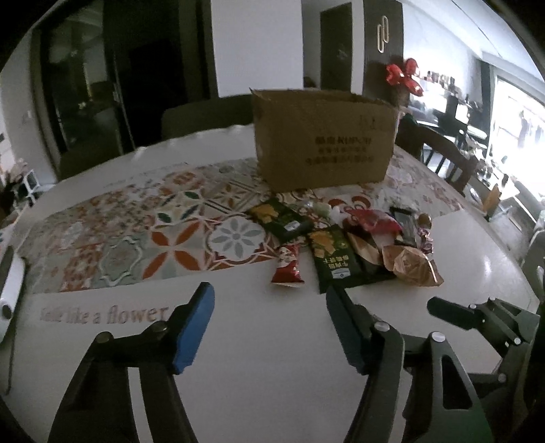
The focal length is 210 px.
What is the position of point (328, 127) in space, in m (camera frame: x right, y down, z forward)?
(0.085, -0.151, 0.270)

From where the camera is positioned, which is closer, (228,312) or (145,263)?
(228,312)

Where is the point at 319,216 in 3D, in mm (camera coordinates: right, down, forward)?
(71, -22, 297)

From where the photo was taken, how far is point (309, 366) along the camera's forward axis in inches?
6.10

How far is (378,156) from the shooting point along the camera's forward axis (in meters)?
0.32

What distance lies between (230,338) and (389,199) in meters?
0.33

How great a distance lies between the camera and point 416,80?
5.772ft

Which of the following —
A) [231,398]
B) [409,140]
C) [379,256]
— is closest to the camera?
[231,398]

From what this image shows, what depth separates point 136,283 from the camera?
22.1 centimetres

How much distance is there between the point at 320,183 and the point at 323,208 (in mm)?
68

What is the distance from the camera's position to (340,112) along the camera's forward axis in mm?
254

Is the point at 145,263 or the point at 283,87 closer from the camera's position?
the point at 145,263

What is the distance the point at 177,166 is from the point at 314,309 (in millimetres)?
439

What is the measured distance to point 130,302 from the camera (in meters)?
0.20

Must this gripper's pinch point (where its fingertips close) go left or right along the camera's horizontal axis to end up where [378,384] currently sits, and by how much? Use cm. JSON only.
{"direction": "right", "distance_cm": 3.3}

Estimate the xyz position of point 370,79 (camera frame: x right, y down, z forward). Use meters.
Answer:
(1.243, -1.885, 1.857)

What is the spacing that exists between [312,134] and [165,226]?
26.0cm

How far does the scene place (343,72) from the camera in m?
2.20

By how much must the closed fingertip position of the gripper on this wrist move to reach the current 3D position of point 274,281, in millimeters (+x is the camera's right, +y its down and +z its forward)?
(4, 16, 81)

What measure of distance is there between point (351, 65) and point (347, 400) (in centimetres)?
317.6

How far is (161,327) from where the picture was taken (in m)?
0.07

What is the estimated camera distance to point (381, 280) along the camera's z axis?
21.1cm

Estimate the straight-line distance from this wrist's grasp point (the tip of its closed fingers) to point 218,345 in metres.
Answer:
0.10

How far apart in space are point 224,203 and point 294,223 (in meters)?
0.12

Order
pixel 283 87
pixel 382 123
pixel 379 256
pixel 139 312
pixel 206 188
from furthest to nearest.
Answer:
pixel 283 87, pixel 206 188, pixel 382 123, pixel 379 256, pixel 139 312

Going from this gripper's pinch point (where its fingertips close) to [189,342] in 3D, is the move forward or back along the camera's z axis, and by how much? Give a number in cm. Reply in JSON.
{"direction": "back", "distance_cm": 5.7}

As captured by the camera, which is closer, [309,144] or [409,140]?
[309,144]
